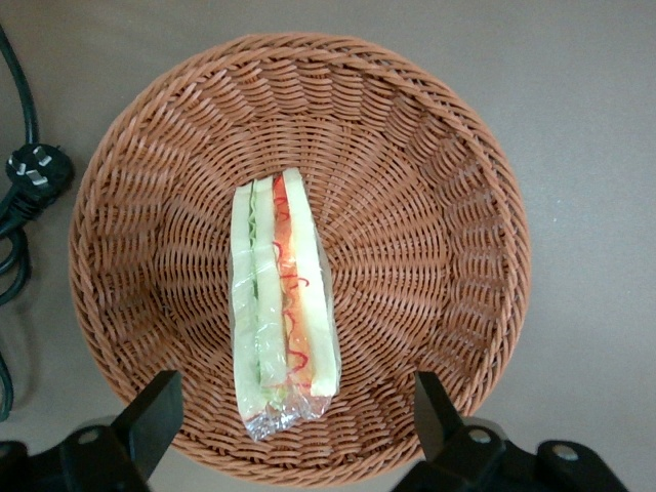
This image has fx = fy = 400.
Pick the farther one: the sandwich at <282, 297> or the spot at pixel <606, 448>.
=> the spot at pixel <606, 448>
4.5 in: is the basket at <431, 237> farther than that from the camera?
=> yep
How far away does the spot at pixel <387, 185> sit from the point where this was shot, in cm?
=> 28.0 cm
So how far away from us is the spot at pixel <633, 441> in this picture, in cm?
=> 32.4 cm
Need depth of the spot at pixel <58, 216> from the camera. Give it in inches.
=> 11.9 in
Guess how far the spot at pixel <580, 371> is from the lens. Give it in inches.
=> 12.4 in
